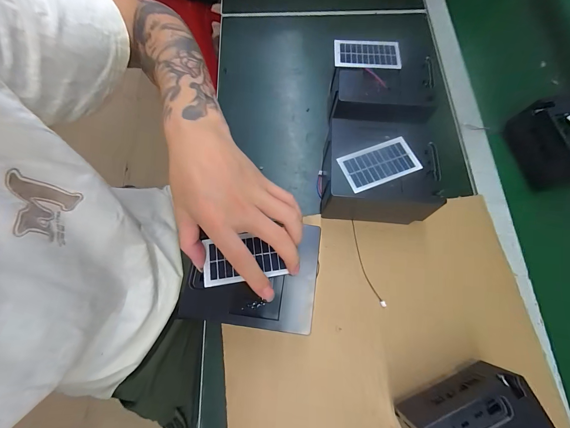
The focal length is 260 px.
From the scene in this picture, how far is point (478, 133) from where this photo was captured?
41.1cm

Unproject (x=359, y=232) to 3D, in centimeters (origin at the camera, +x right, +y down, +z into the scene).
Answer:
(10.7, 2.6, 37.1)

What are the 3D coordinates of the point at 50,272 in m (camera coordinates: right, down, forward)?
(-0.266, 0.066, 0.292)

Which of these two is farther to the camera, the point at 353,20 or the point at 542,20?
the point at 542,20

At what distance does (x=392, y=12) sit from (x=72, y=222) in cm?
64.0

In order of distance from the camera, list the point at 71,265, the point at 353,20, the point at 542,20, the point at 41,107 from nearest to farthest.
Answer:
1. the point at 41,107
2. the point at 71,265
3. the point at 353,20
4. the point at 542,20

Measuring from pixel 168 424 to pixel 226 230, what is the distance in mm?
464

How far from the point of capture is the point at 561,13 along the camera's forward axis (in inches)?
23.40

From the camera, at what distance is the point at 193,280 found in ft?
0.909

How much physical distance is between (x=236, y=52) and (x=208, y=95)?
260 mm

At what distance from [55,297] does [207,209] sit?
0.238 meters

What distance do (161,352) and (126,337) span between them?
66 millimetres

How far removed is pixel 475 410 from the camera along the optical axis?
24.7cm

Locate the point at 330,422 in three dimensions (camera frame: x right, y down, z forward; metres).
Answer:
(0.055, 0.256, 0.317)

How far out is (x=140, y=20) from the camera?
304 mm

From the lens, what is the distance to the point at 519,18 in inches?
25.21

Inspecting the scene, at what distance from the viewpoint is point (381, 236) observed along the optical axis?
0.374 meters

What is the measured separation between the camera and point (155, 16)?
305mm

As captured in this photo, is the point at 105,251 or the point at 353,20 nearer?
the point at 105,251

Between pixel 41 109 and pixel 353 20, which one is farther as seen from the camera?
pixel 353 20

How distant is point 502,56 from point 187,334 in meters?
1.004

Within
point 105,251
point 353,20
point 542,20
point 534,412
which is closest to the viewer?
point 534,412

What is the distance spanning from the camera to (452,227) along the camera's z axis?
0.375 m
